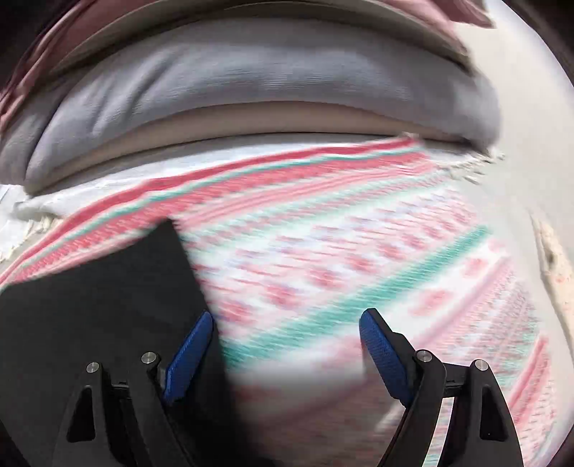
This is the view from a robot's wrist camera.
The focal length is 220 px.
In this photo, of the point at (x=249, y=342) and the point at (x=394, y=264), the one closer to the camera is the point at (x=249, y=342).
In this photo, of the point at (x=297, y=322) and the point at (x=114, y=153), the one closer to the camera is the point at (x=297, y=322).
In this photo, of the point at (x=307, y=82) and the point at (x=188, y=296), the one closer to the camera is the point at (x=188, y=296).
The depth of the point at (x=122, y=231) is 5 in.
